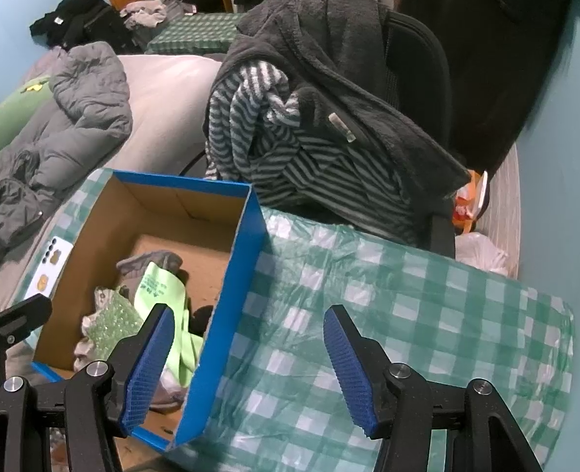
Q1. Which one is more in the foreground, pixel [168, 434] or pixel [38, 28]? Use a full sentence.
A1. Comparing how far pixel [168, 434] and pixel [38, 28] are from the camera, the nearer is pixel [168, 434].

Q2. depth of pixel [101, 10]
Give it in millimeters. Use a full sentence.
A2. From the lens, pixel [101, 10] is about 1256 millimeters away.

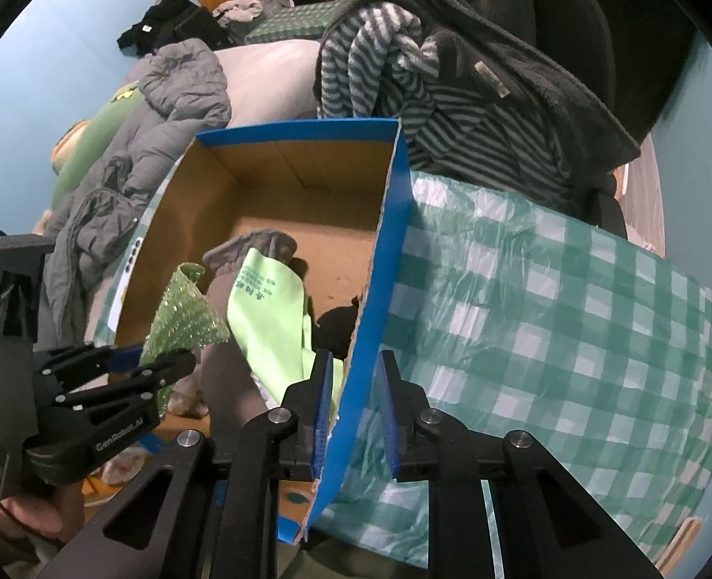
Q3. Which one is more in the foreground, pixel [222, 71] or pixel [589, 372]? Use a full sentence.
A3. Comparing how far pixel [222, 71] and pixel [589, 372] are from the camera, the nearer is pixel [589, 372].

Q4. depth of pixel [282, 225]
Give it in millimeters. Use a full sentence.
A4. From the lens, pixel [282, 225] is about 325 millimeters away.

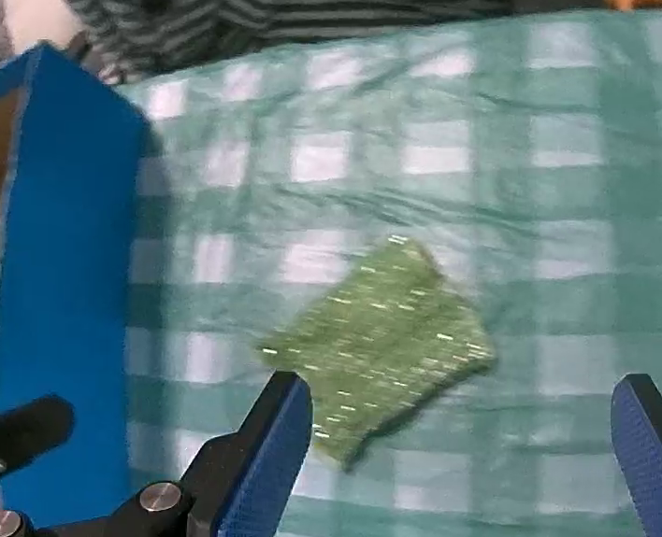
Q5. Which one is more in the foreground, pixel [137, 305] or pixel [409, 399]? Use a full sentence.
A5. Comparing how far pixel [137, 305] and pixel [409, 399] are from the camera, the nearer is pixel [409, 399].

Q6. depth of pixel [168, 45]
Give it in millimeters. Use a full sentence.
A6. From the lens, pixel [168, 45] is about 578 millimeters away.

